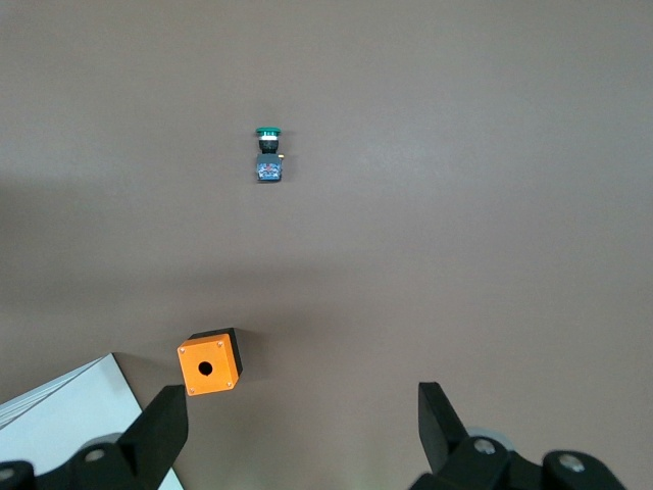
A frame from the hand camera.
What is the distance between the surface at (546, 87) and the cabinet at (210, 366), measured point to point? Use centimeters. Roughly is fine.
66 cm
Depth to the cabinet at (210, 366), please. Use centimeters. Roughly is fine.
60 cm, roughly.
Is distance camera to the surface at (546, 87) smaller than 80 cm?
Yes
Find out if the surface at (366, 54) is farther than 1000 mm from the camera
No
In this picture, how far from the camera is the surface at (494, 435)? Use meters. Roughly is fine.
Around 0.66 m.
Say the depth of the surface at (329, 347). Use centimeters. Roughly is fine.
Close to 65 cm.
